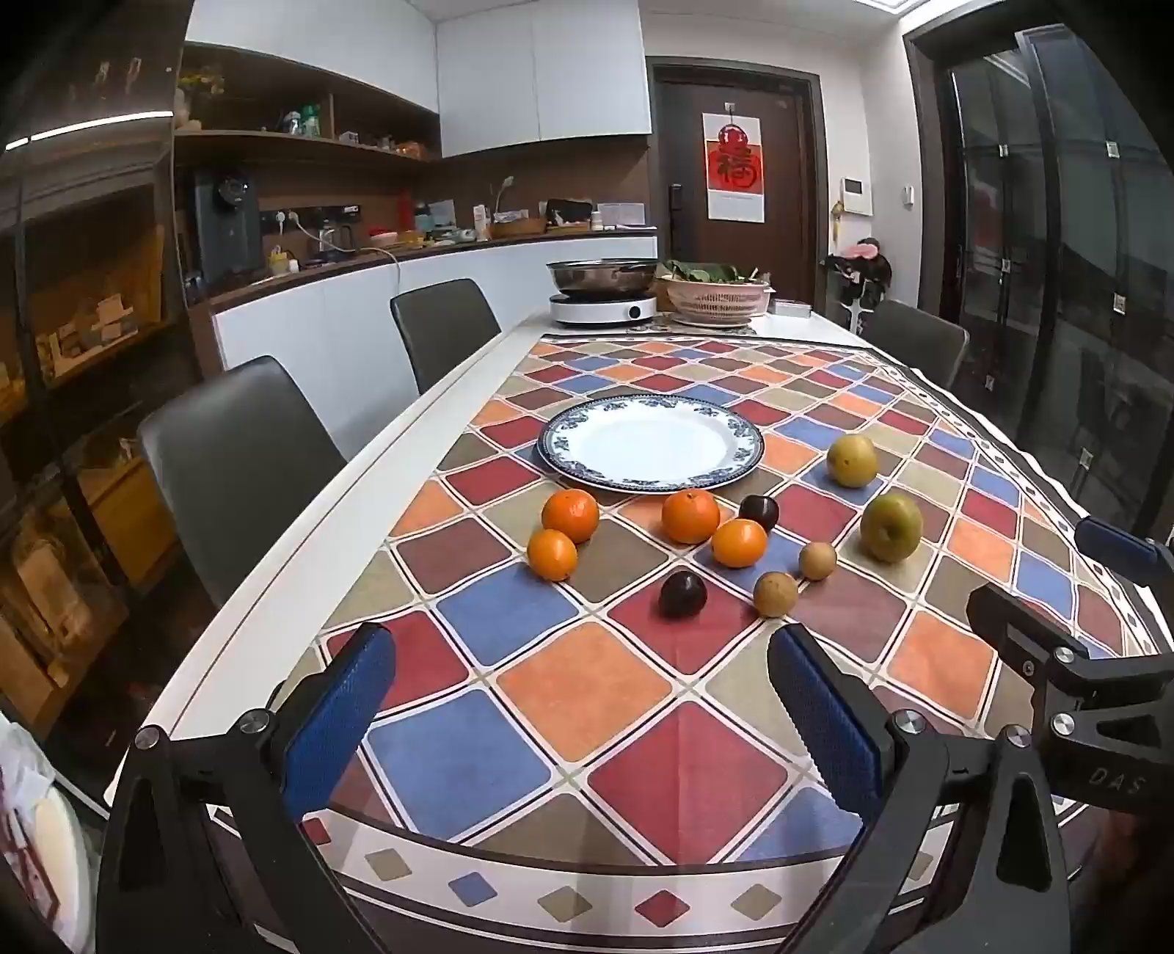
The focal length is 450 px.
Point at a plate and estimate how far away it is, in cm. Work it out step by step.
Position in the image: (646, 442)
Opposite edges: (542, 432), (761, 455)
Apparent size = √((761 − 542)² + (455 − 432)²) = 220 px
True size ≈ 21.5 cm
Distance from the camera = focal length × true size / apparent size = 450 × 21.5 / 220 = 44.0 cm
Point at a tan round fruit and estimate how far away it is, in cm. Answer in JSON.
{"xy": [776, 591], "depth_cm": 23.6}
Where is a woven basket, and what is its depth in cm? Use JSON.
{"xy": [703, 299], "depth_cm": 86.8}
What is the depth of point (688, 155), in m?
1.917
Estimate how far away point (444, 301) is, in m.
1.018
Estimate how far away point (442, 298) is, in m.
1.012
